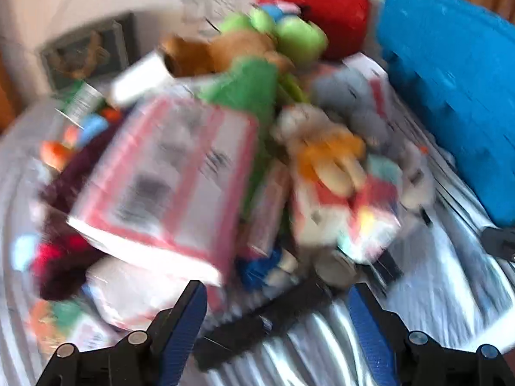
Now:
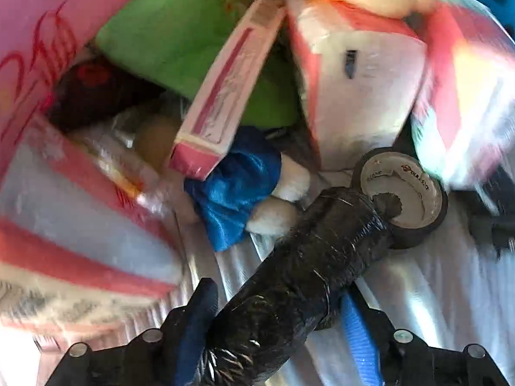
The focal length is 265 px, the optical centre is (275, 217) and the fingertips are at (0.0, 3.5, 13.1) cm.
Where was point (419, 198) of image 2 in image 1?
[345, 270]
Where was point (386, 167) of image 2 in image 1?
[330, 257]
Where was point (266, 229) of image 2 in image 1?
[273, 283]
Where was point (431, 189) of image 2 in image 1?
[351, 266]
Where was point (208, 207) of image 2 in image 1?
[248, 272]
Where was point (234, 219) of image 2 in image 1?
[260, 277]
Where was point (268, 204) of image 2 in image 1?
[274, 270]
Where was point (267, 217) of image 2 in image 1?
[274, 277]
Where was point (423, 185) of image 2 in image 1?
[347, 264]
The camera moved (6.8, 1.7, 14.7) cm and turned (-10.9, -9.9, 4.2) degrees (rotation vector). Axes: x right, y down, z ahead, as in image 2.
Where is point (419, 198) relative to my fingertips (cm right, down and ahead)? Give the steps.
Match in image 1: (345, 270)
Lens distortion: too large to triangulate
Estimated depth: about 12.3 cm
Right of the camera: about 7.5 cm
Down from the camera: about -1.0 cm
Offset = (right, down, depth) - fingertips = (7.5, -1.0, 12.3) - (0.0, 3.5, 13.1) = (7.5, -4.5, -0.8) cm
Is that point where the fingertips would close? no
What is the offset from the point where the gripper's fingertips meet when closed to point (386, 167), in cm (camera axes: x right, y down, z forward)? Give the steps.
Match in image 1: (330, 257)
Lens distortion: too large to triangulate
Estimated depth: about 12.6 cm
Right of the camera: about 5.7 cm
Down from the camera: about -2.5 cm
Offset = (right, down, depth) - fingertips = (5.7, -2.5, 12.6) - (0.0, 3.5, 13.1) = (5.7, -6.0, -0.5) cm
Is that point where the fingertips would close? no
